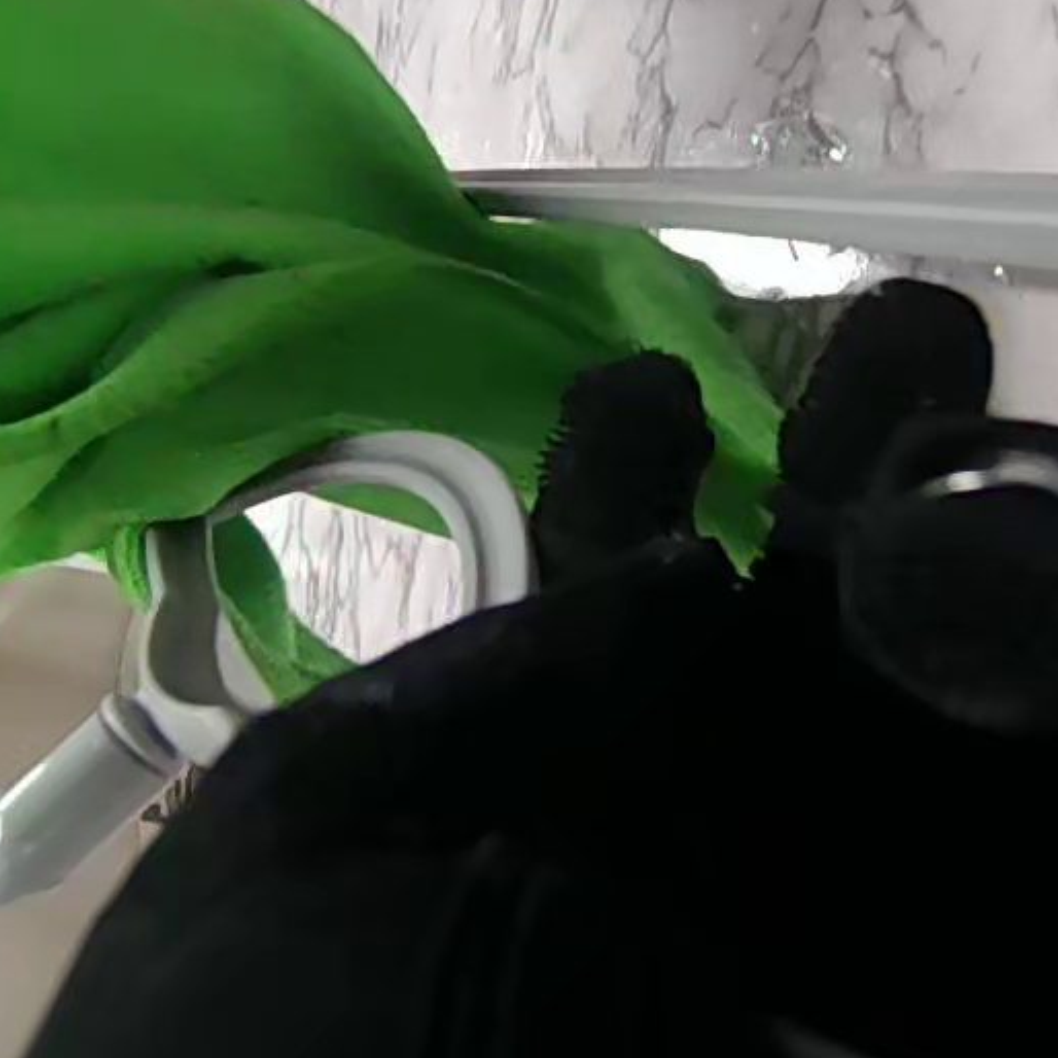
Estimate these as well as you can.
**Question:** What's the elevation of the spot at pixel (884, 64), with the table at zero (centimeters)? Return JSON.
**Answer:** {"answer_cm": 0.0}

